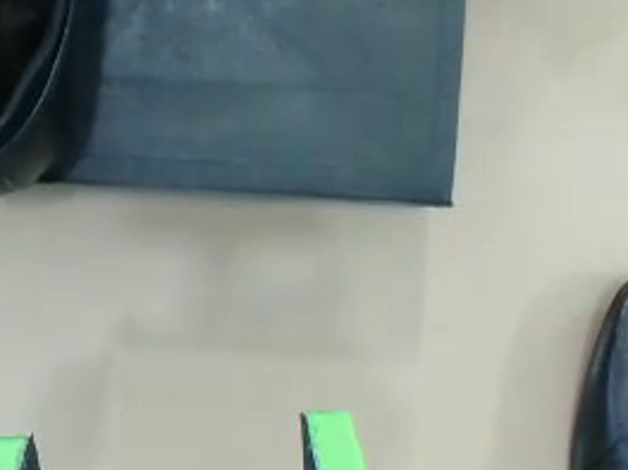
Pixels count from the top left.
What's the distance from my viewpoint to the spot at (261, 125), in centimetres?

about 32.6 centimetres

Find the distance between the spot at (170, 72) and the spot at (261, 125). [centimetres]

about 4.0 centimetres

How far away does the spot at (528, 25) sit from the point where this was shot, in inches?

about 16.3 inches

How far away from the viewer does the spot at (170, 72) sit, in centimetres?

about 32.0 centimetres

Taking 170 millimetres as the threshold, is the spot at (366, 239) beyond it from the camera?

yes

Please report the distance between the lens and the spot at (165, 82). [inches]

about 12.6 inches

